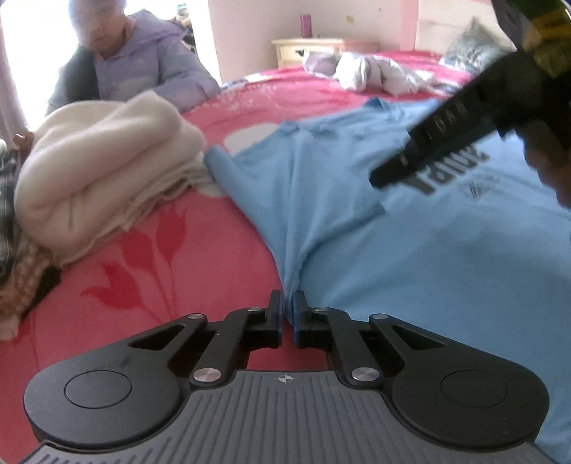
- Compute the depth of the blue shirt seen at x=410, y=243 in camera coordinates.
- Its depth is about 18.4 centimeters.
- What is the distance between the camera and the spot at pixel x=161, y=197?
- I'd say 26.5 centimeters.
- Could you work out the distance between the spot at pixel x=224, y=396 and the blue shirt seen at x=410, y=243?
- Estimated: 17.1 centimeters.
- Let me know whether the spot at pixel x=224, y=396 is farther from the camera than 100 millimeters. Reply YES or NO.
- NO.
